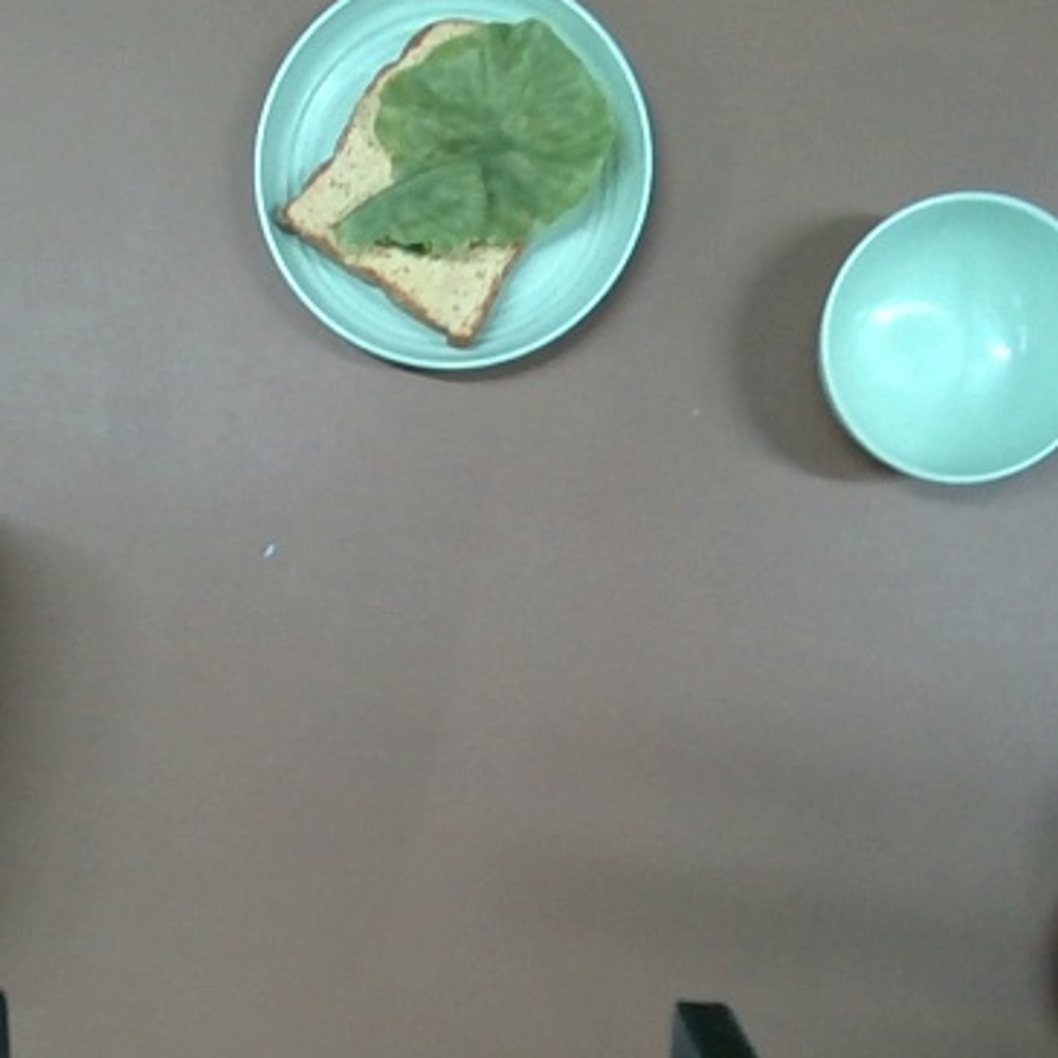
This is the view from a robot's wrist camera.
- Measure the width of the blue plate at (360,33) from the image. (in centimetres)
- 20.0 cm
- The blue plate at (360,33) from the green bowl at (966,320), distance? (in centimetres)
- 34.0 cm
